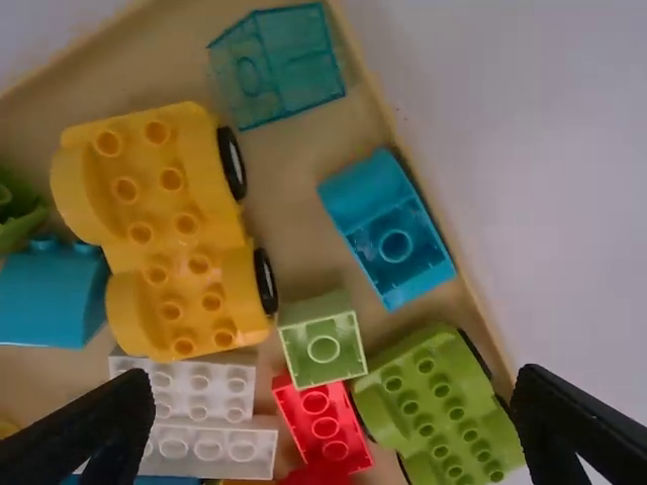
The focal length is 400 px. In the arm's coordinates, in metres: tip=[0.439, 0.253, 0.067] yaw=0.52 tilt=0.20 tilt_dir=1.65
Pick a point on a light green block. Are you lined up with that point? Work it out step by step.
Light green block: pixel (324, 347)
Spot straight below the gripper: (316, 273)
Error right in the image ≈ 0.001 m
Error up in the image ≈ -0.028 m
Image right, in the arm's axes = (cos(yaw), sin(yaw)) = (cos(0.52), sin(0.52)) = (0.868, 0.497)
Image up, in the arm's axes = (-sin(yaw), cos(yaw)) = (-0.497, 0.868)
Move = error right * image right + error up * image up = 0.001 * (0.868, 0.497) + (-0.028) * (-0.497, 0.868) = (0.015, -0.024) m
Target = tip + move = (0.439, 0.253) + (0.015, -0.024) = (0.454, 0.229) m
Distance to move = sqrt(0.015^2 + (-0.024)^2) = 0.028 m
Lined up (within 0.02 m)? 0.028 >= 0.02, so no
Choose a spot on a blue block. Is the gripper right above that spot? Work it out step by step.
Blue block: pixel (389, 230)
Spot straight below the gripper: (316, 273)
Error right in the image ≈ 0.028 m
Error up in the image ≈ 0.022 m
Image right, in the arm's axes = (cos(yaw), sin(yaw)) = (cos(0.52), sin(0.52)) = (0.868, 0.497)
Image up, in the arm's axes = (-sin(yaw), cos(yaw)) = (-0.497, 0.868)
Move = error right * image right + error up * image up = 0.028 * (0.868, 0.497) + 0.022 * (-0.497, 0.868) = (0.013, 0.033) m
Target = tip + move = (0.439, 0.253) + (0.013, 0.033) = (0.452, 0.286) m
Distance to move = sqrt(0.013^2 + 0.033^2) = 0.035 m
Lined up (within 0.02 m)? 0.035 >= 0.02, so no
